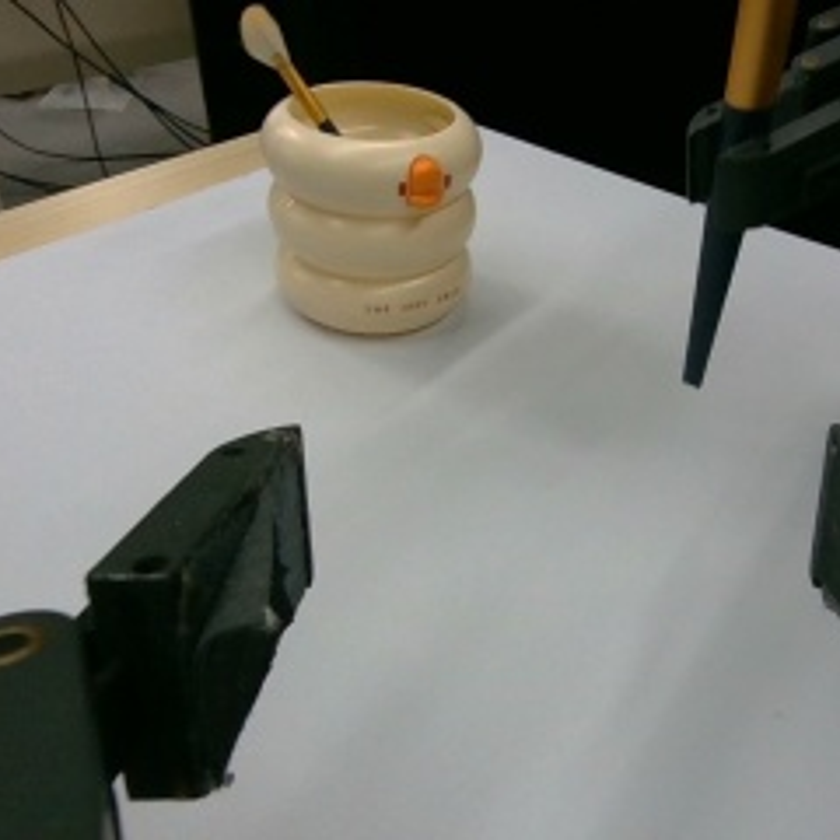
Operator: To pick up the cup, how wide is it across?
A. 96 mm
B. 194 mm
Robot: A
Operator: Depth to the cup, please.
A. 337 mm
B. 630 mm
C. 180 mm
Robot: A
